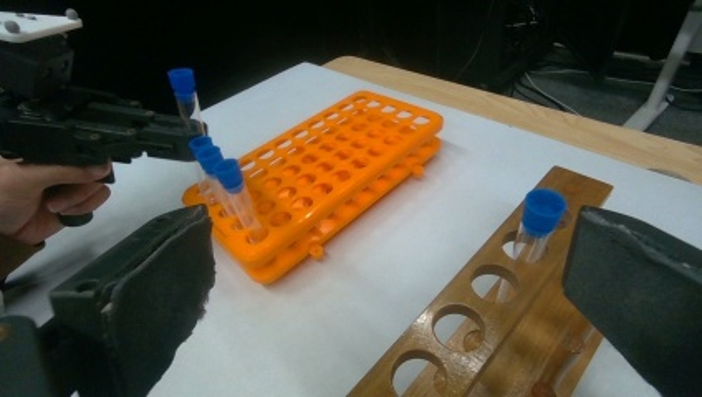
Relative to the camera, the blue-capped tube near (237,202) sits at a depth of 10 in.
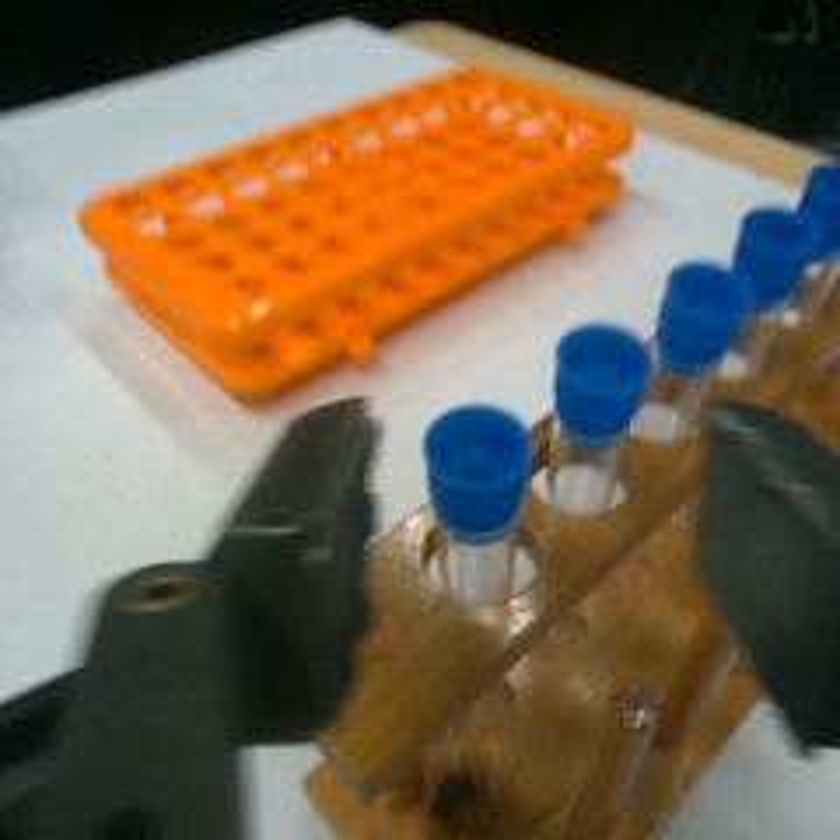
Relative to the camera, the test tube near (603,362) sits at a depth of 5 in.
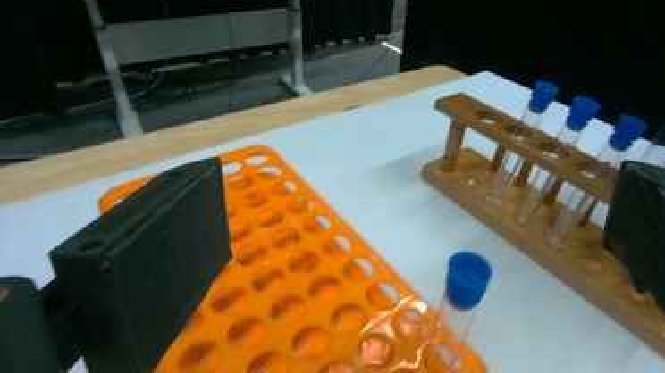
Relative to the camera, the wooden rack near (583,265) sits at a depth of 11 in.
